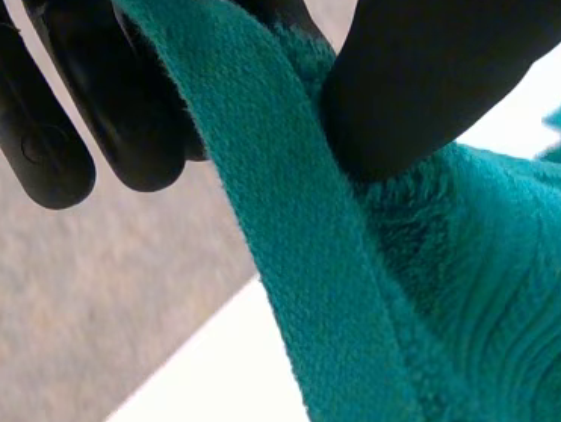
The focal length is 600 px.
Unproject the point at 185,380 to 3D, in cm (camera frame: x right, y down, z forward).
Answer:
(-10.1, 17.8, 62.1)

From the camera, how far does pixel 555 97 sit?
0.640 m

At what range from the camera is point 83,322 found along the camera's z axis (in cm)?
63.9

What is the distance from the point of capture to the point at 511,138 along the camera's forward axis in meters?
0.624

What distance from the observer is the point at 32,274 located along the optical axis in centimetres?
61.0

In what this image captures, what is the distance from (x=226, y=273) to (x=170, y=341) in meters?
0.104

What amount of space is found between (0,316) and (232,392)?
0.852 feet

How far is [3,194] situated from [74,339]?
0.577 ft

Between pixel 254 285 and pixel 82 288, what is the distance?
202 millimetres

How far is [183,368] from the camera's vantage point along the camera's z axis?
0.647 metres

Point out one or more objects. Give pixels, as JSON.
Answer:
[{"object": "towel", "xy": [457, 328]}]

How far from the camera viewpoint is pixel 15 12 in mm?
589

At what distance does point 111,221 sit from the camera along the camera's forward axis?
2.125 feet

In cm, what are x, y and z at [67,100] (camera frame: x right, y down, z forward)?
(-23.2, -12.0, 62.1)

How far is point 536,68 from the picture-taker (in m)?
0.733
